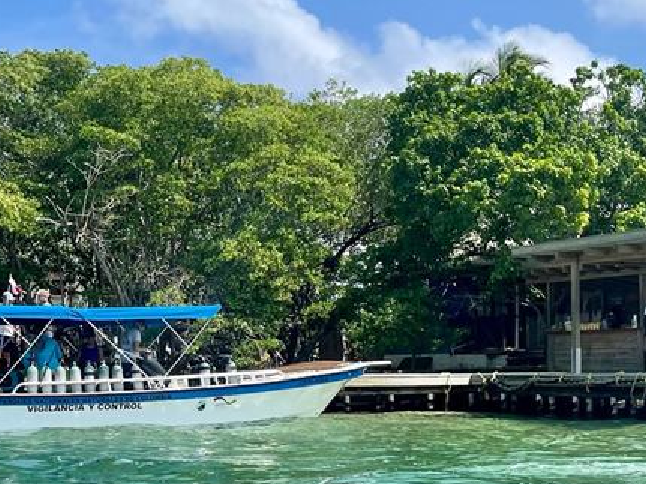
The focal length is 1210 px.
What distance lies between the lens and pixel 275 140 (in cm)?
2660

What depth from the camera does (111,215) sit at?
89.1 feet

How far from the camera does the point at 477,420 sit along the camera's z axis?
73.4 ft

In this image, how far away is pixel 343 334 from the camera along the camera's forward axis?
29751mm

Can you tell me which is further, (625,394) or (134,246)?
(134,246)

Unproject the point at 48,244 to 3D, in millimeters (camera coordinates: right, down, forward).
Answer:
(-6435, 63, 27984)

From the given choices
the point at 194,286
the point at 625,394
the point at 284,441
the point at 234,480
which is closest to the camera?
the point at 234,480

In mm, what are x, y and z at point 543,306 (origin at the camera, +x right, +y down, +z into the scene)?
(4920, 1464, 28071)

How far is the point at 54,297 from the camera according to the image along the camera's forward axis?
27.7 metres

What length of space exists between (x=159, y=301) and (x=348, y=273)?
466cm

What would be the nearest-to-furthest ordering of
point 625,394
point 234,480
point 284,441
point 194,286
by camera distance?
point 234,480, point 284,441, point 625,394, point 194,286

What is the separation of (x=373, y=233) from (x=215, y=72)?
6424 millimetres

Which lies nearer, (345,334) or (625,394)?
(625,394)

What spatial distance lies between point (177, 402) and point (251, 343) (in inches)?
311

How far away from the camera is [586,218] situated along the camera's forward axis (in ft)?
86.2

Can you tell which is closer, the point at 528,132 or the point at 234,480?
the point at 234,480

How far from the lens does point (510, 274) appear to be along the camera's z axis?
85.7 feet

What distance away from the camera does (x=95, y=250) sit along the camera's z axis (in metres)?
27.2

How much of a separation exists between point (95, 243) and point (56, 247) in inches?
58.9

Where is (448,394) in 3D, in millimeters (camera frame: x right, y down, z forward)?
(2542, 3129, 25151)

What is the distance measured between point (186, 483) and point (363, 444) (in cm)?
479

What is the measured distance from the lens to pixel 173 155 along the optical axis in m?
26.7

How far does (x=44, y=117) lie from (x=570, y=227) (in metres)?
12.3
